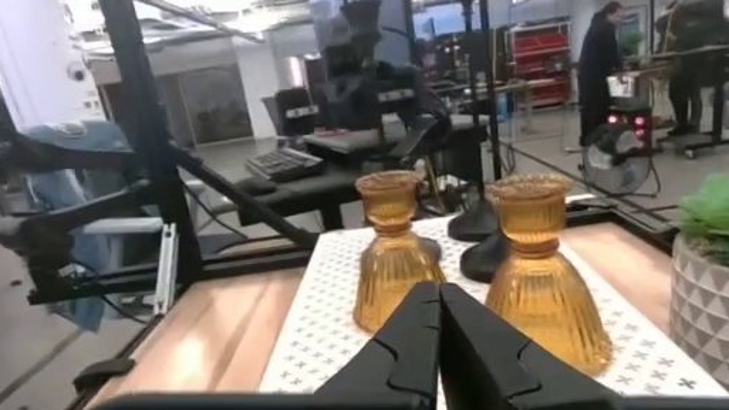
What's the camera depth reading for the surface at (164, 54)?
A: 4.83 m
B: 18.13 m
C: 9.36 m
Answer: A
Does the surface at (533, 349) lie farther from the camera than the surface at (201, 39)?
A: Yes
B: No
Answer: B
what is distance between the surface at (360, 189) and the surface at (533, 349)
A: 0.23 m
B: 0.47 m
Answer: A
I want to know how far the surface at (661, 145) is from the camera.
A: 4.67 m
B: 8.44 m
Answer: A
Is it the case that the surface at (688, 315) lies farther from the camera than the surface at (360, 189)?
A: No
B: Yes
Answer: B
